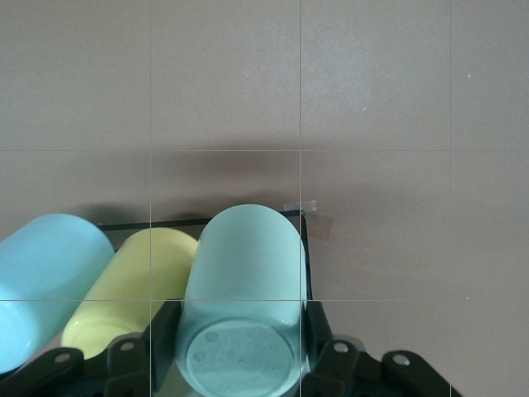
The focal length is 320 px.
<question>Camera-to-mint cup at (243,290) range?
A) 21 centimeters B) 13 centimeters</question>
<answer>B)</answer>
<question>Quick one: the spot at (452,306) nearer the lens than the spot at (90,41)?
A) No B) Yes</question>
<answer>A)</answer>
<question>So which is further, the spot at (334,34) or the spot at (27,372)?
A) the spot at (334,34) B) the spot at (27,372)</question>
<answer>A)</answer>
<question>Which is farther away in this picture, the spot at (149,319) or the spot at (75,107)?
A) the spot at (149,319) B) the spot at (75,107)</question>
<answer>B)</answer>
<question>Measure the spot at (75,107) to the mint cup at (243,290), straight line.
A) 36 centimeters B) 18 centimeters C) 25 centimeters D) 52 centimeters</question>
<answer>C)</answer>
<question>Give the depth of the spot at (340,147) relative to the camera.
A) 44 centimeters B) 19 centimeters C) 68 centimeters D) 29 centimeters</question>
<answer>D)</answer>
